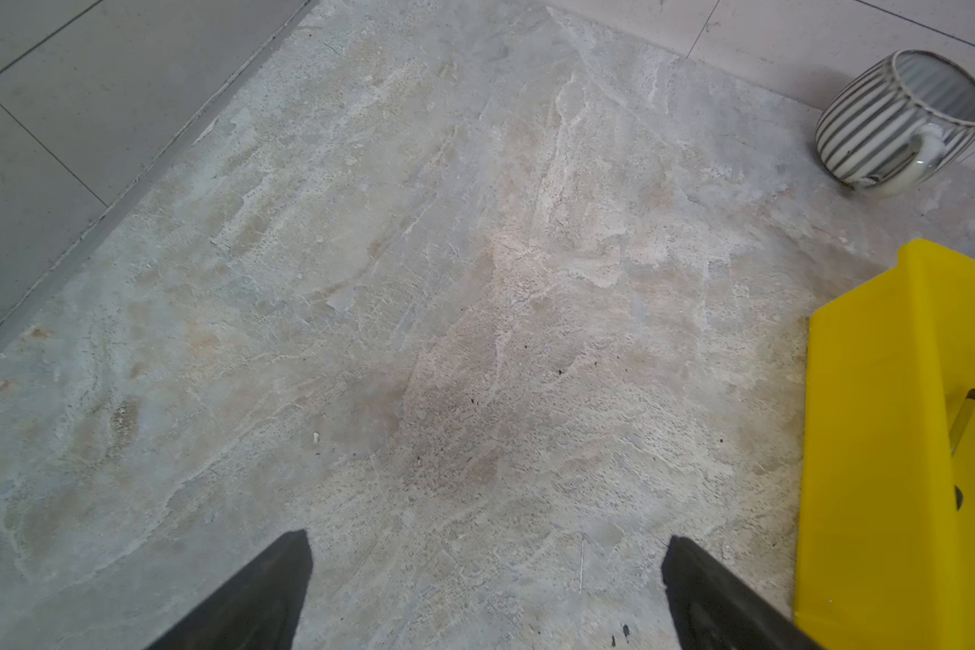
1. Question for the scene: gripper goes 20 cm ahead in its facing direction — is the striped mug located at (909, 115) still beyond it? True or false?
True.
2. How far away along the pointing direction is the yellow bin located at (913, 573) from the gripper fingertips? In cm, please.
Around 3.1 cm to go.
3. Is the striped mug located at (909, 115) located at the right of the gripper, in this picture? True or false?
True.
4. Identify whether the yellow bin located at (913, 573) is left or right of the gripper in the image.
I'm going with right.
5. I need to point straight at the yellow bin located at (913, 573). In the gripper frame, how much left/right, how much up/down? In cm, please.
It's 17.0 cm to the right and 6.9 cm down in the gripper's frame.
